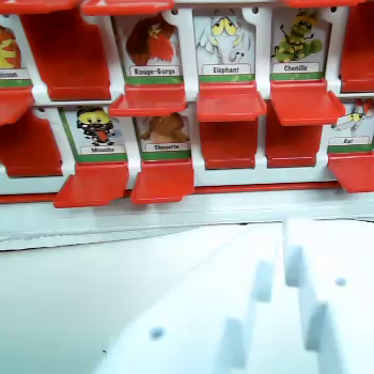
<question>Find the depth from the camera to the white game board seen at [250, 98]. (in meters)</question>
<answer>About 0.154 meters from the camera.</answer>
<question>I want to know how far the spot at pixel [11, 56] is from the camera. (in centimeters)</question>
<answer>Depth: 16.4 centimeters.</answer>
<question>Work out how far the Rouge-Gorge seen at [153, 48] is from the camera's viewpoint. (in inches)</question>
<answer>Close to 6.4 inches.</answer>
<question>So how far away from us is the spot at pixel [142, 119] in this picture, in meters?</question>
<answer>Its depth is about 0.183 meters.</answer>
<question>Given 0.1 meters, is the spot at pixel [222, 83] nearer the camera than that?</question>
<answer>no</answer>
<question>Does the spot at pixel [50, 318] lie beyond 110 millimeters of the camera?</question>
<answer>yes</answer>
